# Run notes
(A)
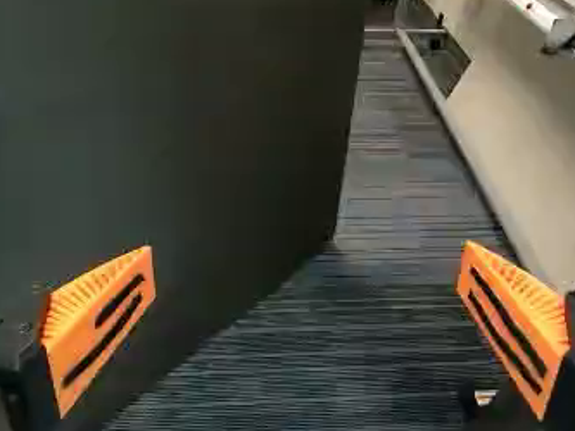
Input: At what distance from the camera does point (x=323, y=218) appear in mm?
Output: 1188 millimetres
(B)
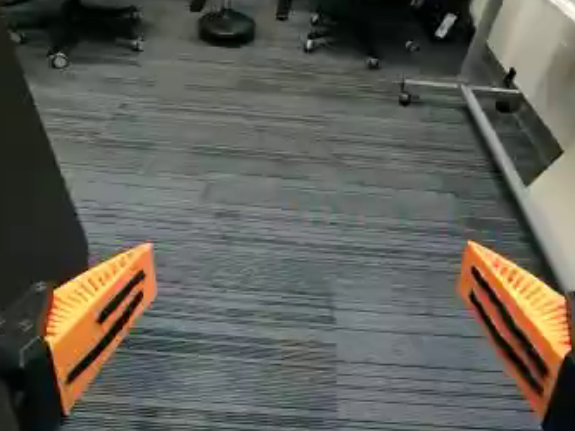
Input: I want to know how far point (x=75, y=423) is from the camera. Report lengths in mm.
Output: 954 millimetres
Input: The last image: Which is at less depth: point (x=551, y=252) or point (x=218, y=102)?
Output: Point (x=551, y=252)
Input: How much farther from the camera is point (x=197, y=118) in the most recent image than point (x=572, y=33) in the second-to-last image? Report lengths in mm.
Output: 918 millimetres
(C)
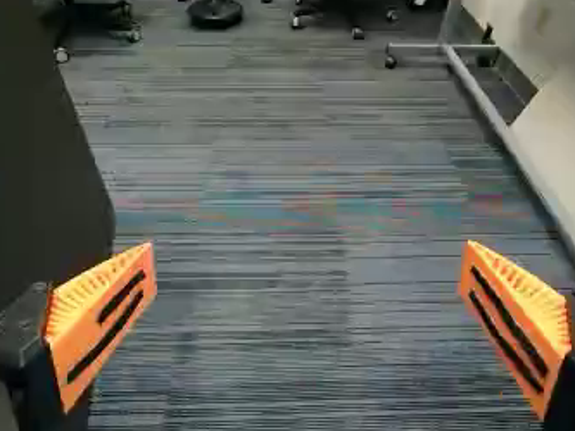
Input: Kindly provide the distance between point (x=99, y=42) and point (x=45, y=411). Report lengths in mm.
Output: 2420 millimetres
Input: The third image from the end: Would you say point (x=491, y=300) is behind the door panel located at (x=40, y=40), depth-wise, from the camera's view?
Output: No
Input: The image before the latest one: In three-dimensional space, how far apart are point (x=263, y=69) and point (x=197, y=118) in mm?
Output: 511 millimetres
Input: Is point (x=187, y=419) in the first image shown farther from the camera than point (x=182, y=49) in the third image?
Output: No
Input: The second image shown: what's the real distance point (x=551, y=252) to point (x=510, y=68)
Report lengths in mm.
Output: 1127 millimetres
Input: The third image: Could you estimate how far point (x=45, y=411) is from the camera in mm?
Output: 126 millimetres
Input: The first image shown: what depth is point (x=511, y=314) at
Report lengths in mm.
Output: 145 millimetres
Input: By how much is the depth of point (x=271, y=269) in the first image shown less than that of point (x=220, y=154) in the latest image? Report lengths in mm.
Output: 391 millimetres
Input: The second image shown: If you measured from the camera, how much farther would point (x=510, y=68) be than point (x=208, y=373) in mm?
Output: 896 millimetres
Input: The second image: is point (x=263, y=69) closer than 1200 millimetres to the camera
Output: No
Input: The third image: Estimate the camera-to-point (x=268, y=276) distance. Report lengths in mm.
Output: 1188 millimetres
